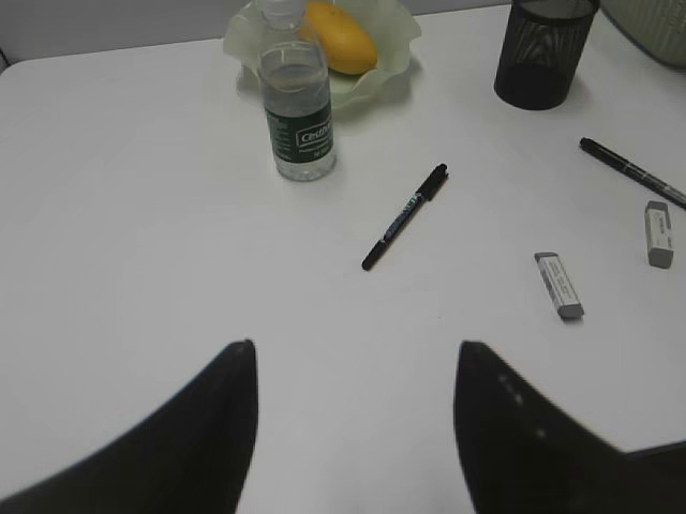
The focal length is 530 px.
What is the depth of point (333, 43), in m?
0.569
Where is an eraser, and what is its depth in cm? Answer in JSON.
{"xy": [560, 286], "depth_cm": 41.0}
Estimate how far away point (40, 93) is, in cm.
61.5
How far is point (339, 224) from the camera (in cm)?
47.0
